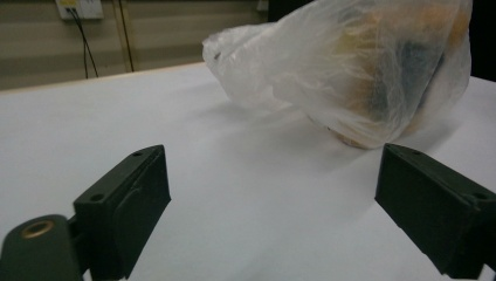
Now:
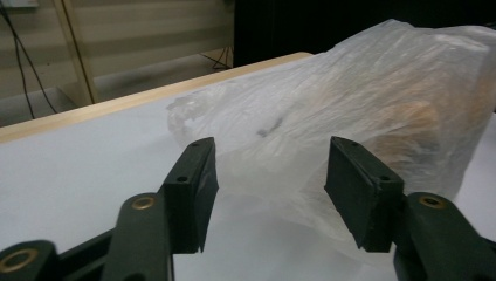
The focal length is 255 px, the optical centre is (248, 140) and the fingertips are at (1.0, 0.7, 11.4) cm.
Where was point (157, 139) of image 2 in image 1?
[196, 85]
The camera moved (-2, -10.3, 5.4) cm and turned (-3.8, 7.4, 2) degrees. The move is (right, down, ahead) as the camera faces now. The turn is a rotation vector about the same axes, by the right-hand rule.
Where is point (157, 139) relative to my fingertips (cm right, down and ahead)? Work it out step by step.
In image 1: (196, 85)
Lens distortion: small
Without the rotation = (196, 85) rotated by (3.8, -7.4, -2) degrees = (157, 67)
Parallax in y = 67 - 139 = -72 px
Pixels from centre = 67 - 140 = -73 px
Depth = (focal length · move down - pixels from centre · move ahead) / parallax = (255 · (-10.3) - (-73) · 5.4) / (-72) = (-2626.5 - (-394.2)) / (-72) = -2232.3 / (-72) = 31.0 cm
Right of the camera = (x - centre x) · depth / focal length = (157 - 248) · 31.0 / 255 = -11.1 cm
Down from the camera = (y - centre y) · depth / focal length = (139 - 140) · 31.0 / 255 = -0.1 cm
Offset = (right, down, depth) - fingertips = (-11.1, -0.1, 31.0) - (1.0, 0.7, 11.4) = (-12.1, -0.8, 19.6) cm
Between the fingers? no
